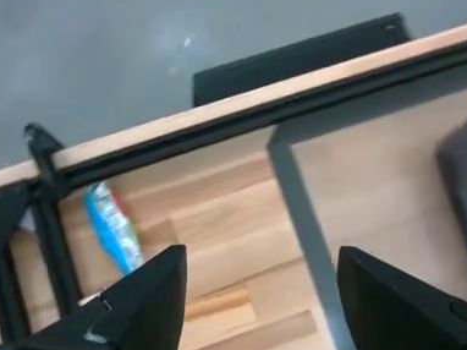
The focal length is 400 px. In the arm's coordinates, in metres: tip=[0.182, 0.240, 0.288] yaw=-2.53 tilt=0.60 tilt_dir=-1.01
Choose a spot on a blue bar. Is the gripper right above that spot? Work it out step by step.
Blue bar: pixel (115, 228)
Spot straight below the gripper: (227, 285)
Error right in the image ~ -0.105 m
Error up in the image ~ 0.050 m
Image right, in the arm's axes = (cos(yaw), sin(yaw)) = (cos(-2.53), sin(-2.53)) = (-0.819, -0.574)
Image up, in the arm's axes = (-sin(yaw), cos(yaw)) = (0.574, -0.819)
Move = error right * image right + error up * image up = -0.105 * (-0.819, -0.574) + 0.050 * (0.574, -0.819) = (0.115, 0.019) m
New position = tip + move = (0.182, 0.240) + (0.115, 0.019) = (0.297, 0.259) m
Length of the move = sqrt(0.115**2 + 0.019**2) = 0.117 m
Lined up (within 0.02 m)? 0.117 >= 0.02, so no
